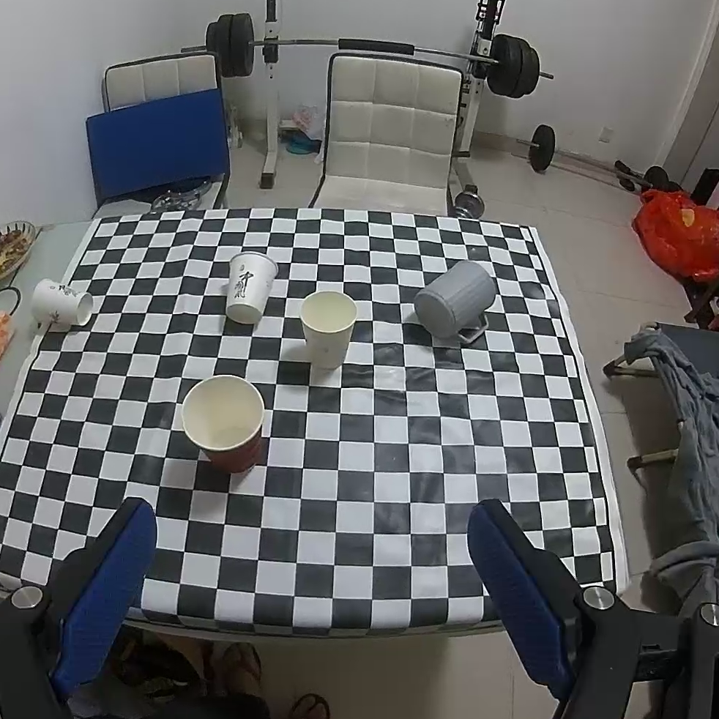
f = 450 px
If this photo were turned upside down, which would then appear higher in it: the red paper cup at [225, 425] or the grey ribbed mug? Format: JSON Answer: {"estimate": "the red paper cup"}
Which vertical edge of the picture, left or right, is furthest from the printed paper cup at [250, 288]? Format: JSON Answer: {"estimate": "right"}
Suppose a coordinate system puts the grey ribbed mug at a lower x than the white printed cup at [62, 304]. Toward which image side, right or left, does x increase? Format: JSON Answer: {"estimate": "left"}
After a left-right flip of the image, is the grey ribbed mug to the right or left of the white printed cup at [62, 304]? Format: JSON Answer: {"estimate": "left"}
